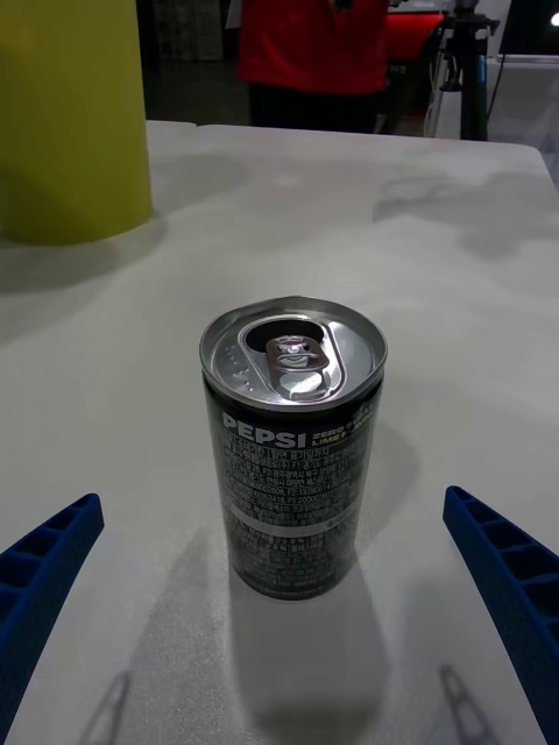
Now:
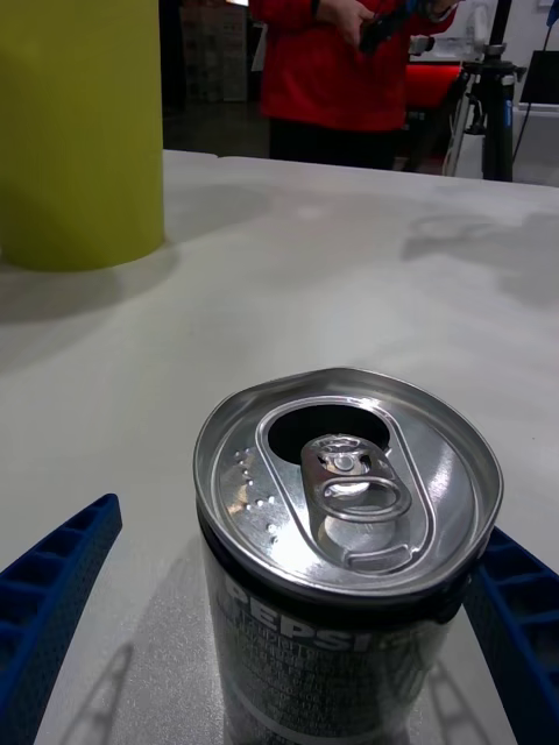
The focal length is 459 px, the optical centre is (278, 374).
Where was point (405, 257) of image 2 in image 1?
[377, 218]
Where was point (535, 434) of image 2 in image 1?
[473, 362]
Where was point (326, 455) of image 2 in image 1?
[282, 346]
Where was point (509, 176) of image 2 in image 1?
[483, 133]
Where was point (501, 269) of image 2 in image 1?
[461, 225]
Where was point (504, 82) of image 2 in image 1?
[478, 36]
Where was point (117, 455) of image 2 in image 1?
[130, 393]
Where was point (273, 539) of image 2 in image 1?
[249, 388]
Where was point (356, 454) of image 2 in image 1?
[301, 345]
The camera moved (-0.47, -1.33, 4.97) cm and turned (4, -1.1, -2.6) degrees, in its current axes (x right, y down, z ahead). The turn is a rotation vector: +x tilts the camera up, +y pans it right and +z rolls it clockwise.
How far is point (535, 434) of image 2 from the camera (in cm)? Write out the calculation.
Match in image 1: (473, 362)
Lens distortion: small
With the camera's turn undone = (473, 362) rotated by (-4, 1.1, 2.6) degrees = (483, 403)
Disparity in x = 483 − 535 = -52 px
Pixels from centre = 483 − 278 = 205 px
Depth = (focal length × move right − pixels from centre × move ahead) / disparity = (459 × (-0.47) − 205 × 4.97) / (-52) = (-215.73 − 1018.85) / (-52) = -1234.58 / (-52) = 23.7 cm
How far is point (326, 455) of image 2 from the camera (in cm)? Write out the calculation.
Match in image 1: (282, 346)
Lens distortion: small
With the camera's turn undone = (282, 346) rotated by (-4, 1.1, 2.6) degrees = (291, 378)
Disparity in y = 378 − 455 = -77 px
Pixels from centre = 378 − 374 = 4 px
Depth = (focal length × move down − pixels from centre × move ahead) / disparity = (459 × (-1.33) − 4 × 4.97) / (-77) = (-610.47 − 19.88) / (-77) = -630.35 / (-77) = 8.2 cm
